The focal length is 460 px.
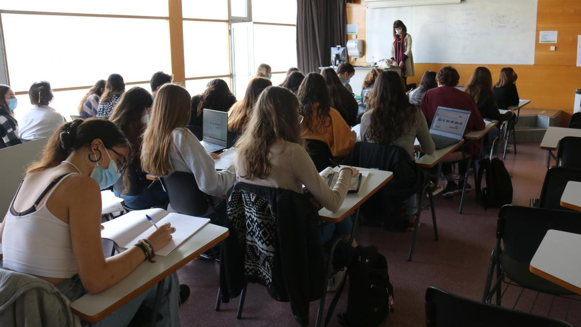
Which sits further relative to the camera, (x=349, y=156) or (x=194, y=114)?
(x=194, y=114)

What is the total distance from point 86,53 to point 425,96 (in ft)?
14.1

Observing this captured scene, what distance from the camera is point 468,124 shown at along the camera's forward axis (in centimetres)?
396

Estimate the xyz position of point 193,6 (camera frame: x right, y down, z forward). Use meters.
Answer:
(-1.50, -2.43, 7.09)

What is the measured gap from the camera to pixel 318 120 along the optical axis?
3182mm

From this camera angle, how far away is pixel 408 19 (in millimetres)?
8477

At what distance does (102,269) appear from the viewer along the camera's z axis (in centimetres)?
147

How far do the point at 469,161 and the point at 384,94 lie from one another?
1.27 metres

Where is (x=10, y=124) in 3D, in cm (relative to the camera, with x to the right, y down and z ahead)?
(-252, -35, 412)

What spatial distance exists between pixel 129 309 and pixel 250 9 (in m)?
7.03

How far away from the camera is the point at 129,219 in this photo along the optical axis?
199 cm

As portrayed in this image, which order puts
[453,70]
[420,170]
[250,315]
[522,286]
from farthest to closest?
[453,70]
[420,170]
[250,315]
[522,286]

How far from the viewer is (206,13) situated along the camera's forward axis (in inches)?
287

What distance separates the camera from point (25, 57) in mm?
5309

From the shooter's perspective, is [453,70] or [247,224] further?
[453,70]

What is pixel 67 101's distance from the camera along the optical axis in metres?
5.85

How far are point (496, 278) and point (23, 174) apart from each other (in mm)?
2729

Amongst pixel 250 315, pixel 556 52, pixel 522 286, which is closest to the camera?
pixel 522 286

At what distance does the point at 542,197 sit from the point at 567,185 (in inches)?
10.9

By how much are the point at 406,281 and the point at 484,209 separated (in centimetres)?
158

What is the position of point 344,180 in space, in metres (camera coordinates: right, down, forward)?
(0.27, 0.08, 2.23)

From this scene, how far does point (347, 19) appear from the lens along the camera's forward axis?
931 centimetres

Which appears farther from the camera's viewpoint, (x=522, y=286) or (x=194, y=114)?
(x=194, y=114)
